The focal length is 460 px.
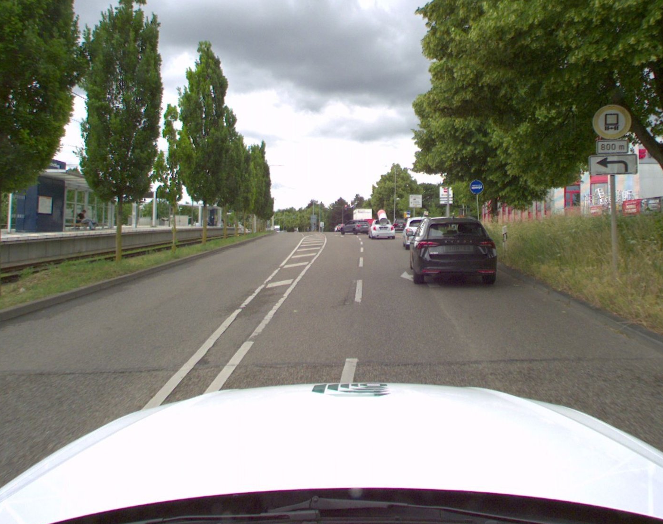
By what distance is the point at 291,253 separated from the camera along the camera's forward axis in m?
19.1

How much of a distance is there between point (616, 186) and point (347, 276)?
111 ft

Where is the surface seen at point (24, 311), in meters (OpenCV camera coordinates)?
(-4.98, 0.76, 7.74)

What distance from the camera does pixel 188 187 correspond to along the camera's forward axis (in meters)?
24.6

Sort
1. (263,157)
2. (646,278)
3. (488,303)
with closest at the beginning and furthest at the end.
(646,278)
(488,303)
(263,157)

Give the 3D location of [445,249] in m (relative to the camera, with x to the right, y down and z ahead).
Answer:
(2.18, -0.26, 8.70)

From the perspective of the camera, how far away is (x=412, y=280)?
9668 millimetres

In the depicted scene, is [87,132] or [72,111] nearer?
[72,111]

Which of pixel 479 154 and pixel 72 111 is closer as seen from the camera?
pixel 72 111

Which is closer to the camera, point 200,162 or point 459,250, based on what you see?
point 459,250

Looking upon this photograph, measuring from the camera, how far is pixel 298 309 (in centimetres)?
762

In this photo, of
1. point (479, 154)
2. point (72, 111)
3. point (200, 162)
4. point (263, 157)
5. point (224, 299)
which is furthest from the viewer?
point (263, 157)

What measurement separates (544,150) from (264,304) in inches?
275

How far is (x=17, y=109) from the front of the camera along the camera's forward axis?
324 inches

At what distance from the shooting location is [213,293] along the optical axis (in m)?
9.53

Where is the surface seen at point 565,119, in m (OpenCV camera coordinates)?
(5.85, -3.50, 10.98)

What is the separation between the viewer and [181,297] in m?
9.09

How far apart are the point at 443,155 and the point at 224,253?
10.9 m

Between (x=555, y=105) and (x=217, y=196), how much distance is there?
19.5 meters

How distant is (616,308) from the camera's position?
20.8 ft

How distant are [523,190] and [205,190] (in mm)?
15834

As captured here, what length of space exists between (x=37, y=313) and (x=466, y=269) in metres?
7.56

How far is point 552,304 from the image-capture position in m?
7.54
